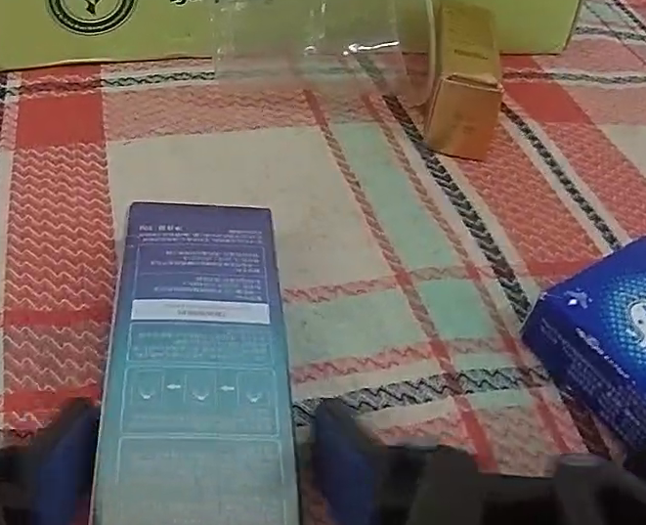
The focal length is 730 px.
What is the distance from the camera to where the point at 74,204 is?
219mm

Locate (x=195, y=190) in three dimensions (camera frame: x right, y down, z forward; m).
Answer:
(-0.041, -0.023, 0.230)

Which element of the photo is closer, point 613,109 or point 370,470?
point 370,470

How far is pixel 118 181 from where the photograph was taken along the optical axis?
9.03 inches

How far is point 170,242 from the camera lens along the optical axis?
0.569ft

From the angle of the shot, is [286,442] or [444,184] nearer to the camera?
[286,442]

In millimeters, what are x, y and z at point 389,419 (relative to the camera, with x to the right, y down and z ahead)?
(17, 38, 173)

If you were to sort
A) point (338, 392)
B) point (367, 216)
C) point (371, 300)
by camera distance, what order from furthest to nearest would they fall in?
1. point (367, 216)
2. point (371, 300)
3. point (338, 392)

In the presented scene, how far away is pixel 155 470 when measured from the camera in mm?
124

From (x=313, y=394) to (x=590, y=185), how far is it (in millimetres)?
150

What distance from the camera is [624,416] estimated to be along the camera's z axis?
171 mm

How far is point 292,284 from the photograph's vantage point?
0.204m

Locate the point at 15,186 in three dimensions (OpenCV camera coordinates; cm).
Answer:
(-10.0, -2.5, 22.2)

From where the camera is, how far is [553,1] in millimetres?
320

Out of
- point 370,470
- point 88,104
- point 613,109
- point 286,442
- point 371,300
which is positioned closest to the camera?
point 370,470

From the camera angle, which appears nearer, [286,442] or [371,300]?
[286,442]

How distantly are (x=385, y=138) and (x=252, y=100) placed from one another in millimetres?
53

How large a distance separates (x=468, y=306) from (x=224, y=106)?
123 millimetres

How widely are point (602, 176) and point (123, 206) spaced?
180mm

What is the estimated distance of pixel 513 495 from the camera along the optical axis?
9.6cm

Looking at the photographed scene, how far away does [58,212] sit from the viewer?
8.46 inches

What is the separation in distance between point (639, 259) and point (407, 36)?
13.4 centimetres

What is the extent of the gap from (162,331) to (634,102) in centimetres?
27.2
